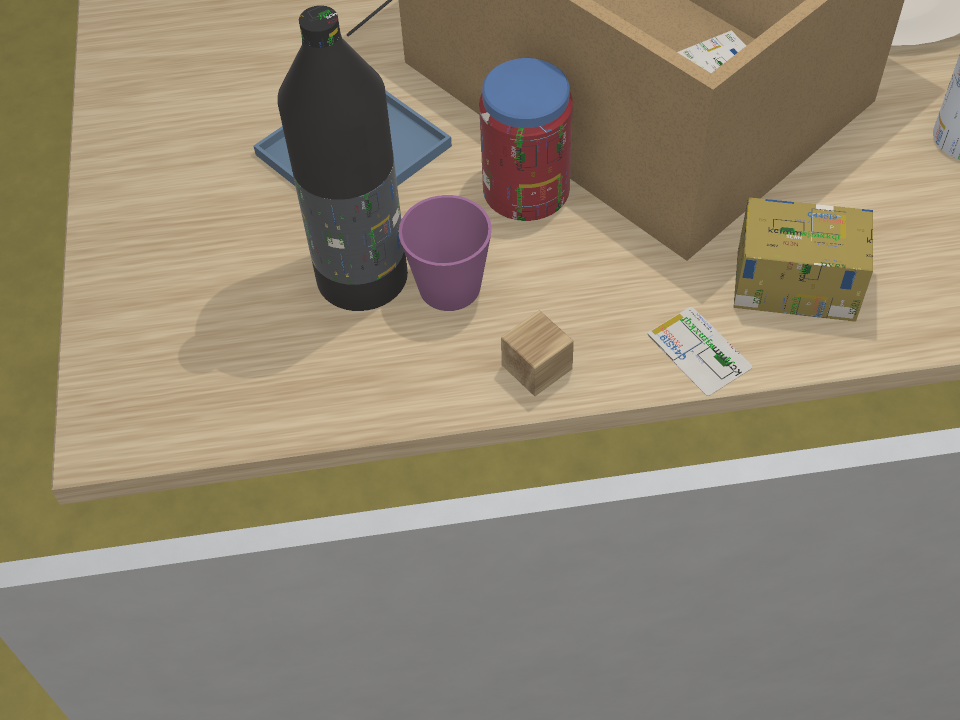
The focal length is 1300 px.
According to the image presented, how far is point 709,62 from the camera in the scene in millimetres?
1378

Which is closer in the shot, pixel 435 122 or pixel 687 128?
pixel 687 128

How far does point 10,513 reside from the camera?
2147mm

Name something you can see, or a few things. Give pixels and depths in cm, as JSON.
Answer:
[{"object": "block", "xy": [537, 353], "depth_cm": 113.1}, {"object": "card", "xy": [699, 351], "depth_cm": 118.1}]

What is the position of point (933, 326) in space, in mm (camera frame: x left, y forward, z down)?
(-415, 1189, -31)

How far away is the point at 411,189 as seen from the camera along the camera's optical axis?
51.47 inches

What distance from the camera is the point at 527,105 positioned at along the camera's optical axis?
46.07 inches

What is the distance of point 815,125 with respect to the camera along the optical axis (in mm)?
1276

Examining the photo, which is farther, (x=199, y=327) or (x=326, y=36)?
(x=199, y=327)

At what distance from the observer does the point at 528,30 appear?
1.206m

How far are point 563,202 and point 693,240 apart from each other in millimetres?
137

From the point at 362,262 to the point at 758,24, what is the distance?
540 mm

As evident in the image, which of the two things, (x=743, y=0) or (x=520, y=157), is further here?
(x=743, y=0)

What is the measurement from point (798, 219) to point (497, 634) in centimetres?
45.5

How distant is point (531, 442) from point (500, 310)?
3.270 ft

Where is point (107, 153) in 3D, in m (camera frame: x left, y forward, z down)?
(0.387, 1.350, -0.214)

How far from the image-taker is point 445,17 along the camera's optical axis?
129.8 cm

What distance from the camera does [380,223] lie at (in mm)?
1136
